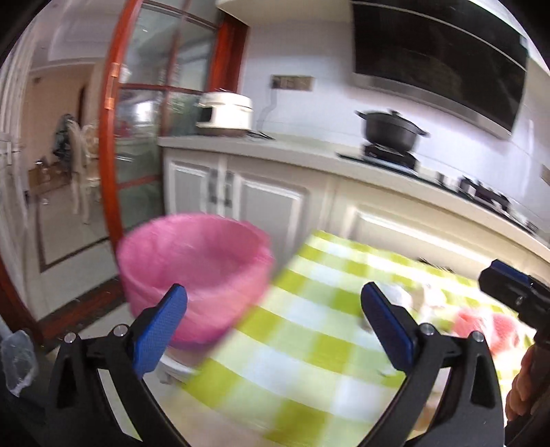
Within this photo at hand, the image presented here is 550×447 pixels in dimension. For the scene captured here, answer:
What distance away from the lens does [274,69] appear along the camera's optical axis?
101.3 cm

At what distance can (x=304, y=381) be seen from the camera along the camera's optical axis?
0.656ft

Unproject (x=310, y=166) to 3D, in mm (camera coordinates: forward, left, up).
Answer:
(544, -97, 158)

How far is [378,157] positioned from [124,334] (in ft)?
2.53

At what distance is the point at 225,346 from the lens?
0.24 metres

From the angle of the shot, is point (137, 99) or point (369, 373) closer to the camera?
point (369, 373)

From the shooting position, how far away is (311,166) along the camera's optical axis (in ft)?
1.78

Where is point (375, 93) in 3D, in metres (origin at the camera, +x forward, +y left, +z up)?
(0.831, -0.510, 0.675)

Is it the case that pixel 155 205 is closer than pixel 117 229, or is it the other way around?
pixel 117 229

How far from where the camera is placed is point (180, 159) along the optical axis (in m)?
0.80

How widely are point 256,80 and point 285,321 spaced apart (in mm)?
1316

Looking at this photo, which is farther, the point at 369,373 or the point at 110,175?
the point at 110,175

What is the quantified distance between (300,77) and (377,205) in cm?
90.8

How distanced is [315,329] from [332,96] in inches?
43.03

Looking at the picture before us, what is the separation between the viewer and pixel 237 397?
17.3 cm

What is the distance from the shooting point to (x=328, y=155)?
0.53 meters

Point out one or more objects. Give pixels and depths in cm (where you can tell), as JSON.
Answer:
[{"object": "black pot", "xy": [392, 131], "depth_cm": 58.3}, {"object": "green checked cloth", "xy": [309, 344], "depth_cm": 25.2}, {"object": "rice cooker", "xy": [227, 115], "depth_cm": 87.8}, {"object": "red-framed glass door", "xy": [113, 138]}, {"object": "pink-lined trash bin", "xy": [196, 261], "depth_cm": 43.1}]

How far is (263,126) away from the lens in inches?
46.29
